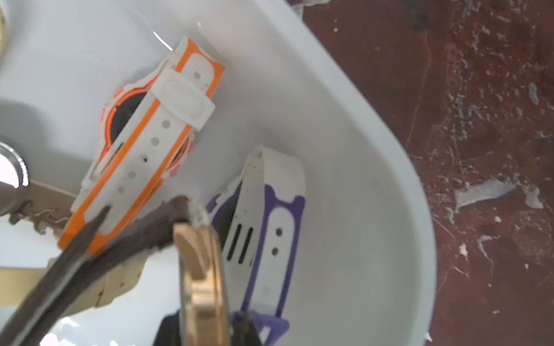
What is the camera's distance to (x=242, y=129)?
0.477 ft

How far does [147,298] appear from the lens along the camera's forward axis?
0.494 ft

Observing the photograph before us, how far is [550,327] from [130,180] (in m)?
0.222

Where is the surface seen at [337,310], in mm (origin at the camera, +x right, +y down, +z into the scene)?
(16, 37, 128)

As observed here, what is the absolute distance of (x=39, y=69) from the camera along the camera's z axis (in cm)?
12.1

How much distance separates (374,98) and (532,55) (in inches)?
3.33

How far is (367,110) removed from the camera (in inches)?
3.90

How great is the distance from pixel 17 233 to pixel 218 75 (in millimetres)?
90

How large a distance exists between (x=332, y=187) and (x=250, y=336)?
5.3 centimetres

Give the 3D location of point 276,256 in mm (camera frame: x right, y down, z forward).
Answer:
(-1, 23, 127)

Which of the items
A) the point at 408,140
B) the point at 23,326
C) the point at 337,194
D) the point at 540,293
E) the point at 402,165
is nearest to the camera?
the point at 23,326

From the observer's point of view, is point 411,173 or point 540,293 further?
point 540,293

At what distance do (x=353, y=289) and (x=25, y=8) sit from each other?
13.6cm

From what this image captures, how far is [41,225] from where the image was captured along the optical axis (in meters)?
0.122

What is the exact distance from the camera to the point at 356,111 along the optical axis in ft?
0.320

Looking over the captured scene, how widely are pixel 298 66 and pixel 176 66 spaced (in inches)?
1.46

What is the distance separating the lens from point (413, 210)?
108mm

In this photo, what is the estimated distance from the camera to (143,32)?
130mm

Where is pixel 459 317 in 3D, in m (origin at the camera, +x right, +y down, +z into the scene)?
(0.081, 0.060, 0.211)

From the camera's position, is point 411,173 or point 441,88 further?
point 441,88

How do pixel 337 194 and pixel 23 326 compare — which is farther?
pixel 337 194

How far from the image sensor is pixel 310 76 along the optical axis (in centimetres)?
9.4

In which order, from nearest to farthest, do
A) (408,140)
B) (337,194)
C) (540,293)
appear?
(337,194), (408,140), (540,293)
